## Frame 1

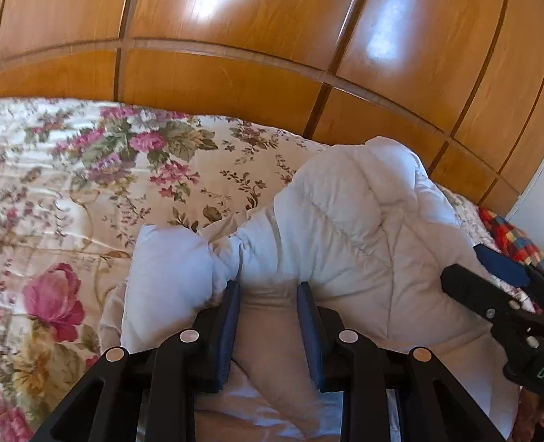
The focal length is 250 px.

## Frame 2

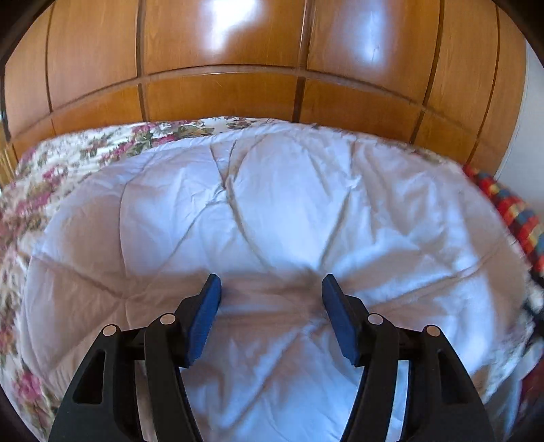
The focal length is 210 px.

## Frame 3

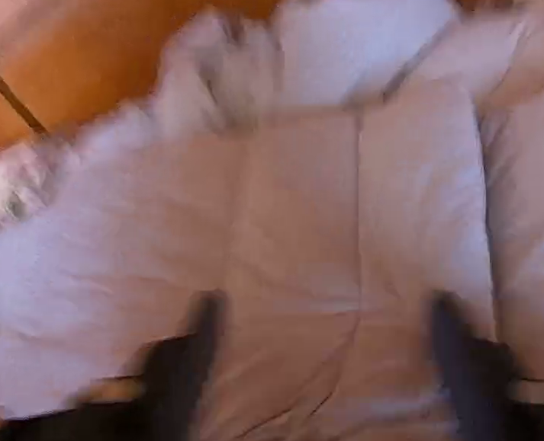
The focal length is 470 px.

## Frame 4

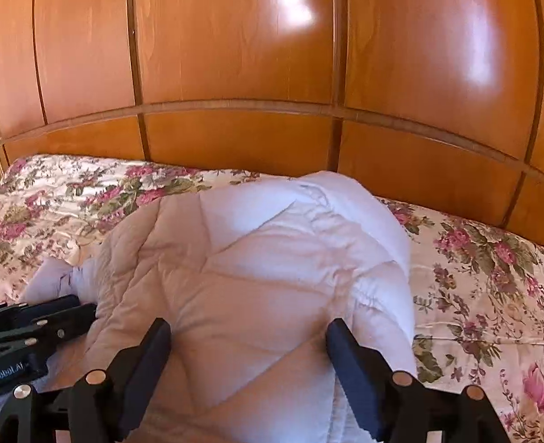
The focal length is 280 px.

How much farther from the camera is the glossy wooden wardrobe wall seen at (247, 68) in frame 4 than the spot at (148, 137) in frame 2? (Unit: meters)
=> 0.077 metres.
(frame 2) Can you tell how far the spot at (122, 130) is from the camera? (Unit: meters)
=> About 0.376 metres.
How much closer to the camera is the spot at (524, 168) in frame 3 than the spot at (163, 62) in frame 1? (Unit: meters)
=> 0.223 metres.
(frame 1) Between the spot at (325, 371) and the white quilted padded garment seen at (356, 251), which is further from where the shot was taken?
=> The white quilted padded garment seen at (356, 251).
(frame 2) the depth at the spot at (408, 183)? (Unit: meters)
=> About 0.148 metres.
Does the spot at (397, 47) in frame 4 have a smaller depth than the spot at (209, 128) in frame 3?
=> No.
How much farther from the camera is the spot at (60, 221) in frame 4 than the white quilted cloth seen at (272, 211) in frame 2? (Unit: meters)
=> 0.253 metres.
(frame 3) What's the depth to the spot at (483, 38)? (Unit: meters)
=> About 0.193 metres.
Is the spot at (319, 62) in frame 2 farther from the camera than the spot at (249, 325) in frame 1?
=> Yes.
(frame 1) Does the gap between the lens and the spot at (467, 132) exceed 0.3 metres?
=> Yes.
